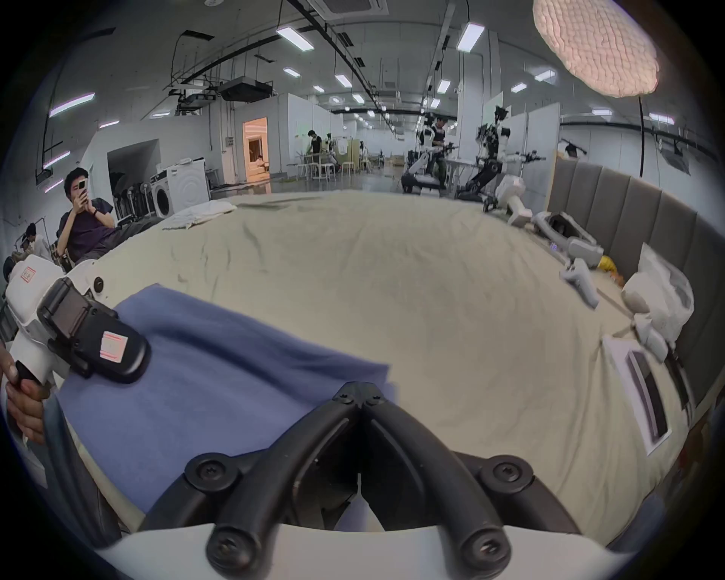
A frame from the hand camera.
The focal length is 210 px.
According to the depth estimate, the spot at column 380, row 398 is 87 mm from the camera.
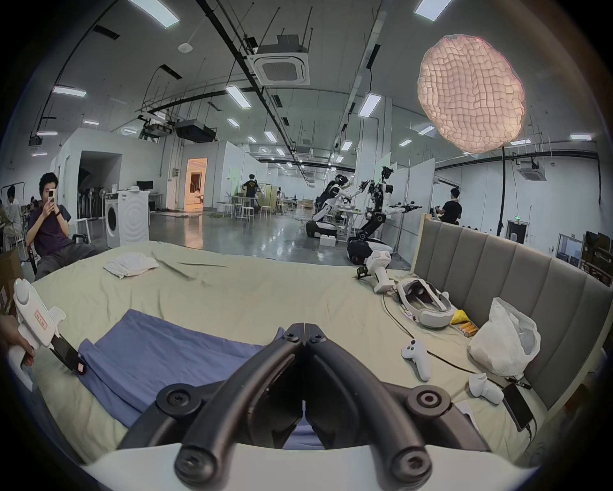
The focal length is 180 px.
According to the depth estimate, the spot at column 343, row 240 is 3863 mm from the camera.
